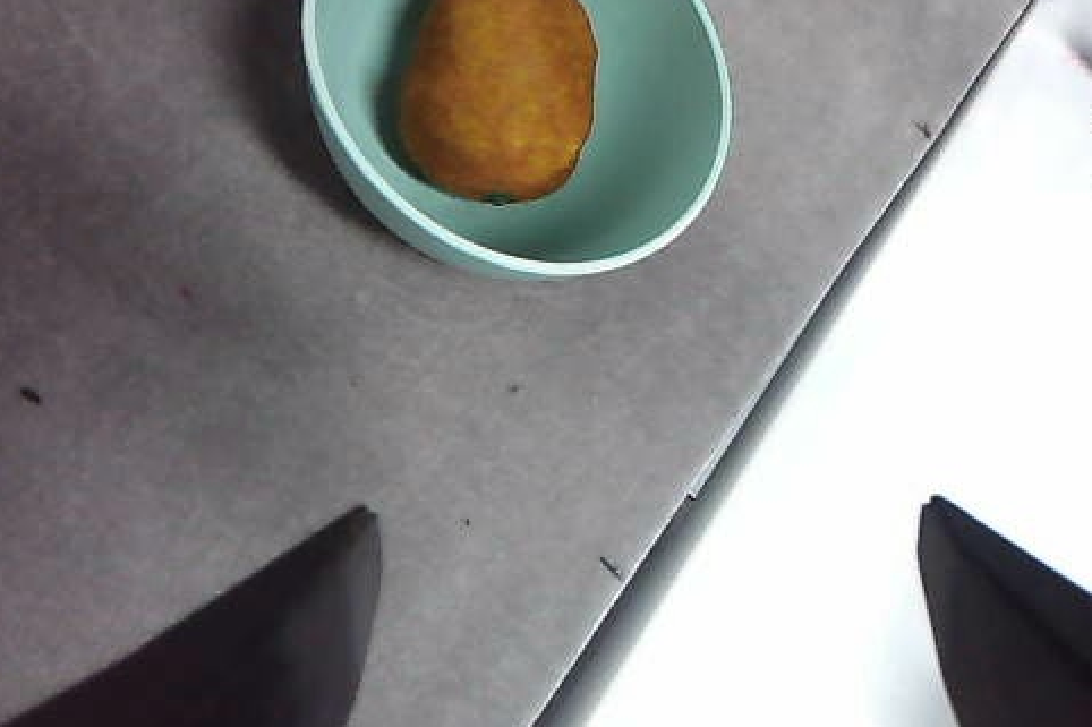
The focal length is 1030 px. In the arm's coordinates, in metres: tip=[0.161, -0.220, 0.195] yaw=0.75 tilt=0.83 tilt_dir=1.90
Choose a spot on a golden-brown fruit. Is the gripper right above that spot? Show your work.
Golden-brown fruit: at (497, 89)
Where the gripper would land: (391, 622)
Offset right in the picture ≈ 0.007 m
Offset up in the picture ≈ 0.135 m
Picture right, in the arm's axes = (cos(yaw), sin(yaw)) = (cos(0.75), sin(0.75)) = (0.732, 0.682)
Picture up, in the arm's axes = (-sin(yaw), cos(yaw)) = (-0.682, 0.732)
Move = offset right × picture right + offset up × picture up = 0.007 × (0.732, 0.682) + 0.135 × (-0.682, 0.732) = (-0.087, 0.104) m
Goal = tip + move = (0.161, -0.220) + (-0.087, 0.104) = (0.074, -0.116) m
Distance to move = √((-0.087)² + 0.104²) = 0.136 m
Lined up (within 0.02 m)? 0.136 ≥ 0.02, so no
